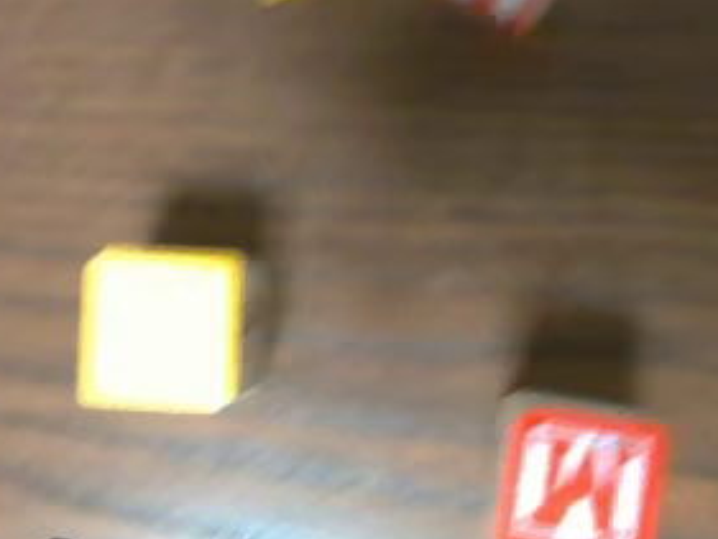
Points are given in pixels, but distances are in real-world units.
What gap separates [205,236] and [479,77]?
0.244 ft

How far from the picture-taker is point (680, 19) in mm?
193

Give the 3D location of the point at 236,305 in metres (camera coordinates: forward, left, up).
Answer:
(0.167, 0.024, -0.007)

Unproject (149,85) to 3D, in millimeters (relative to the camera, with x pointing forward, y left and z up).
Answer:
(201, 49, 43)

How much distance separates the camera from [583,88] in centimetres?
19.4

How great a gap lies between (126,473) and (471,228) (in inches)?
3.94

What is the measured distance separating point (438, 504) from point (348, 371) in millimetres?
38

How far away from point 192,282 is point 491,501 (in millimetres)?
86

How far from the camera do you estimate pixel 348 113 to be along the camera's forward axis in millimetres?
198

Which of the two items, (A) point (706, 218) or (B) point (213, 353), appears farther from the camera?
(A) point (706, 218)

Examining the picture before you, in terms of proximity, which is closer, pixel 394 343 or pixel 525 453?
pixel 525 453

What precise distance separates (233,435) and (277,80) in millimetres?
84

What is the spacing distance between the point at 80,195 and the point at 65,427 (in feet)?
0.181

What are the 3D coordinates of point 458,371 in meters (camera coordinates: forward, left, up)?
(0.193, -0.024, -0.024)

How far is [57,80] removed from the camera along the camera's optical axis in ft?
0.666

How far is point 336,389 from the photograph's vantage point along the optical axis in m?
0.195

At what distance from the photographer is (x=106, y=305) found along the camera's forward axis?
168 millimetres

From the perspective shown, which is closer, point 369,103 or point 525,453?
point 525,453

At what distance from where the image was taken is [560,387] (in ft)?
0.626

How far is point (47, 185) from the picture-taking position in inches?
7.95

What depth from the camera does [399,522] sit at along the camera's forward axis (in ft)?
0.630
